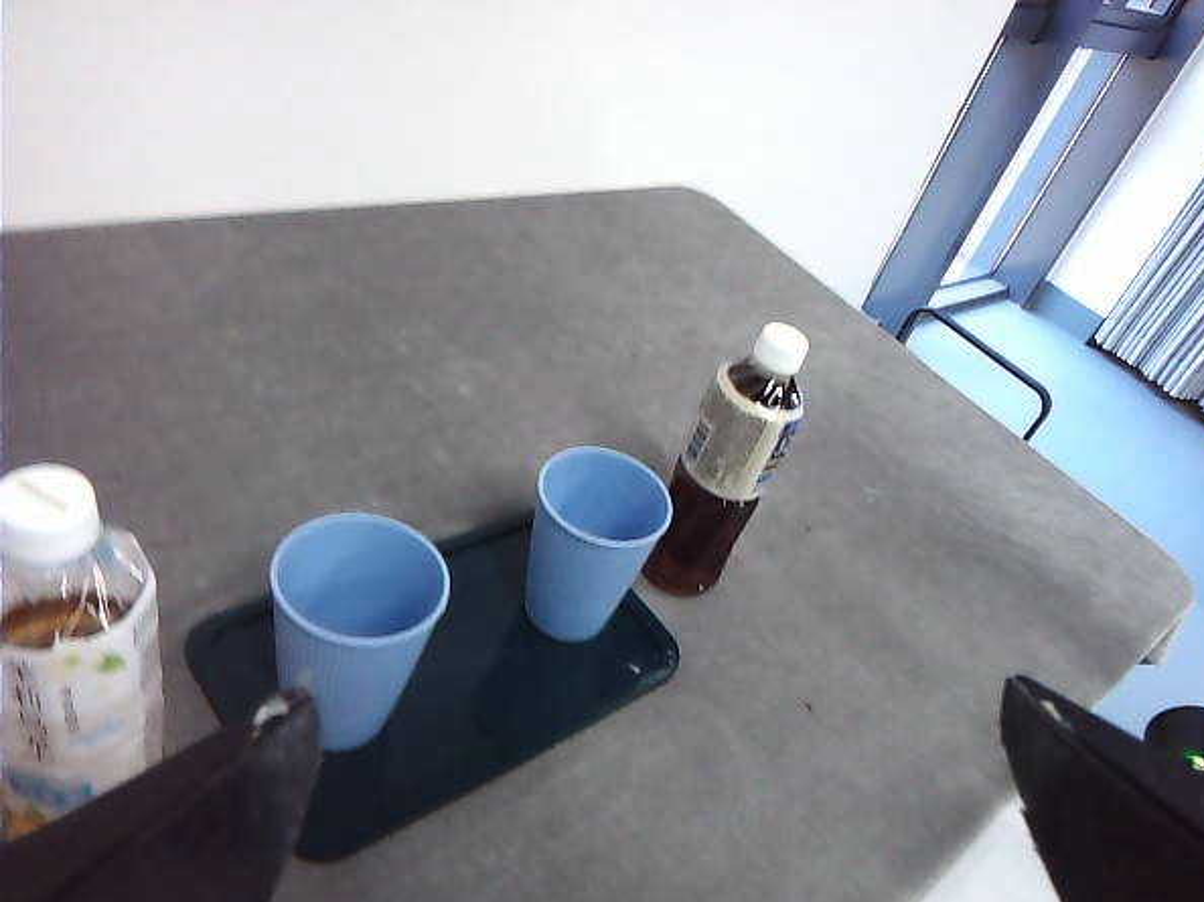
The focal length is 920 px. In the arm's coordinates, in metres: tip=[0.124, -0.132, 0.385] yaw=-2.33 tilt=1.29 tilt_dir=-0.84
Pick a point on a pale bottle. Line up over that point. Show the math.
Pale bottle: at (71, 647)
Spot straight below the gripper: below the image
Offset right in the image ≈ -0.158 m
Offset up in the image ≈ 0.139 m
Image right, in the arm's axes = (cos(yaw), sin(yaw)) = (cos(-2.33), sin(-2.33)) = (-0.688, -0.725)
Image up, in the arm's axes = (-sin(yaw), cos(yaw)) = (0.725, -0.688)
Move = offset right × image right + offset up × image up = -0.158 × (-0.688, -0.725) + 0.139 × (0.725, -0.688) = (0.209, 0.019) m
Goal = tip + move = (0.124, -0.132) + (0.209, 0.019) = (0.333, -0.113) m
Distance to move = √(0.209² + 0.019²) = 0.210 m
Lined up to begin with (within 0.02 m)? 0.210 ≥ 0.02, so no
